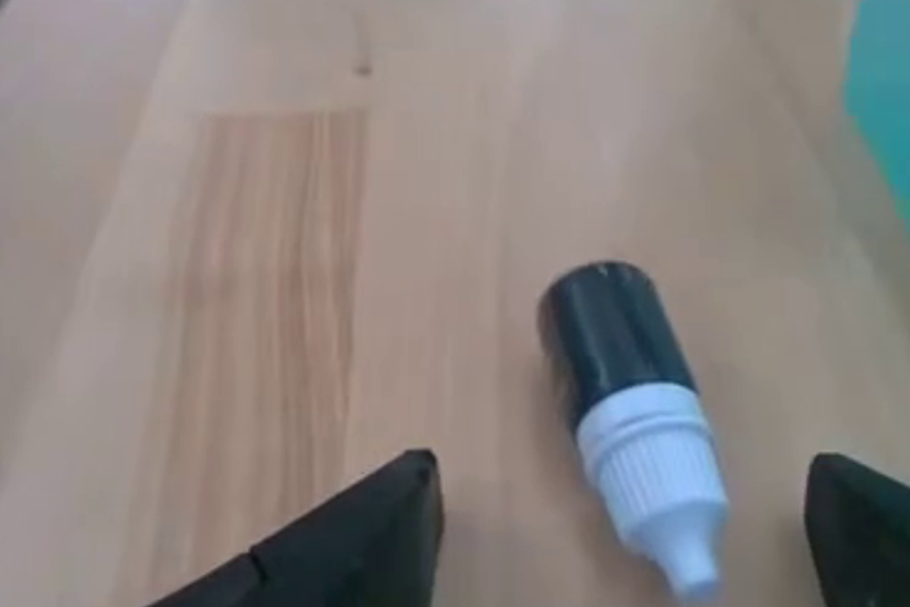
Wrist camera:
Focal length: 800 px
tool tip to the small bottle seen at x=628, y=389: 1.9 cm
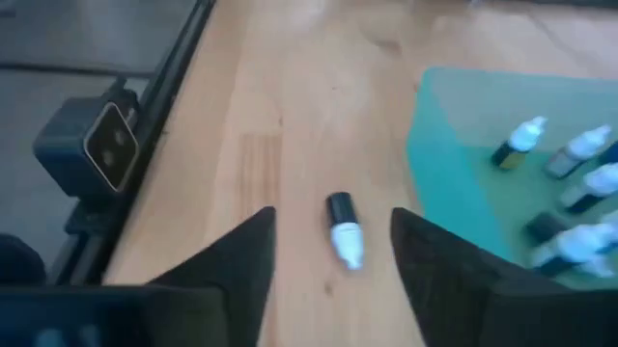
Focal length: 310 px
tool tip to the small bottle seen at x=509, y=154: 20.4 cm
